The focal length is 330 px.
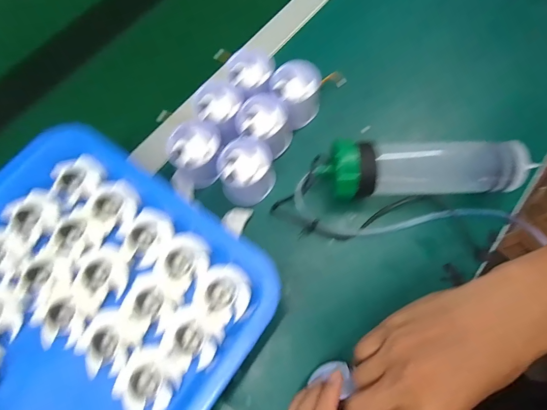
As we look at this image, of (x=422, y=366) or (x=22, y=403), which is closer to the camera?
(x=422, y=366)

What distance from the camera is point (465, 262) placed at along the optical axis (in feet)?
1.14

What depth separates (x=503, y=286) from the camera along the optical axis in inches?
8.18

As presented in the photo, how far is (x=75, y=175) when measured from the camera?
30.6cm

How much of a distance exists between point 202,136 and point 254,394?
0.875 ft

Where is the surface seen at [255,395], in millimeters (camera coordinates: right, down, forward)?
(-18, 182, 316)

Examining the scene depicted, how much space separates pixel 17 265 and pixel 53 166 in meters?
0.09

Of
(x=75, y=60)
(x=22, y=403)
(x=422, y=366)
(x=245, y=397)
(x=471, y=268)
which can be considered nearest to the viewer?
(x=422, y=366)

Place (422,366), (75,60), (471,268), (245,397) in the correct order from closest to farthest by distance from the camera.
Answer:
(422,366)
(245,397)
(471,268)
(75,60)

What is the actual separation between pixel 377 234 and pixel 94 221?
276 millimetres

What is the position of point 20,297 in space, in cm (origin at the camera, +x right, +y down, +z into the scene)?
(-20.5, 7.5, 27.2)

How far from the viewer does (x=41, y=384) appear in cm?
26.7

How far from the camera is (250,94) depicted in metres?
0.36

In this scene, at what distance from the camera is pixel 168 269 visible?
27.3 cm

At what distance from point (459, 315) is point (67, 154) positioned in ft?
1.12

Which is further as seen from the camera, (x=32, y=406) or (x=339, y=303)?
(x=339, y=303)

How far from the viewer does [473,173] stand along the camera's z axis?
34.7cm

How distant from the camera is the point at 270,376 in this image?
325mm

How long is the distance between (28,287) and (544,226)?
63.4 centimetres

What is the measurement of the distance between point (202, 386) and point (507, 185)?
345 mm

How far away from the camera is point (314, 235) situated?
35.4 centimetres

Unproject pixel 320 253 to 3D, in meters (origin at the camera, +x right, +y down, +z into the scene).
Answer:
(0.050, 0.051, 0.350)
